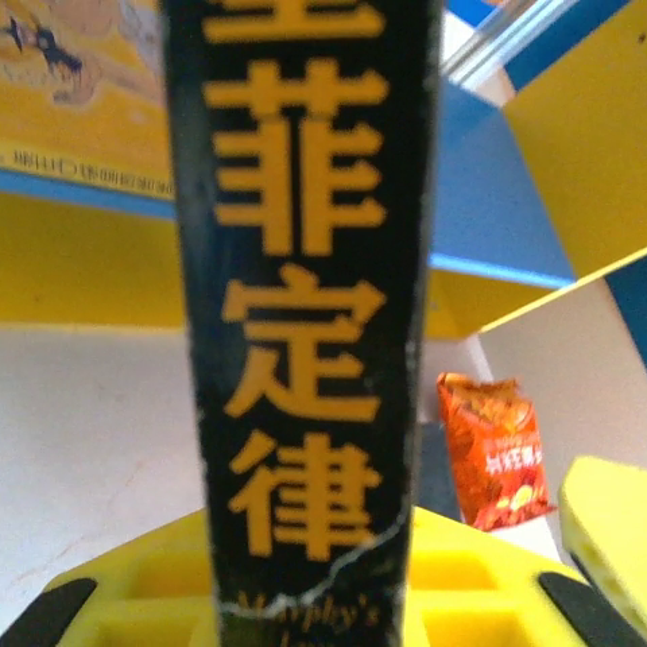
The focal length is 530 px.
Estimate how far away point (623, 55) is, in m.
0.448
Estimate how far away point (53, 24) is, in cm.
20.5
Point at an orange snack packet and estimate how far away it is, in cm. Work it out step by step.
Location: (492, 432)
Edge pixels: (482, 385), (510, 525)
Size in pixels = √((510 - 482)² + (525 - 385)²) = 143 px
Actual size ≈ 12.7 cm
Depth = focal length × actual size / size in pixels = 530 × 12.7 / 143 = 47.1 cm
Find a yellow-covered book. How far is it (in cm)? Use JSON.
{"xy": [46, 88], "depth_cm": 19.3}
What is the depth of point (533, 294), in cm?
50.1
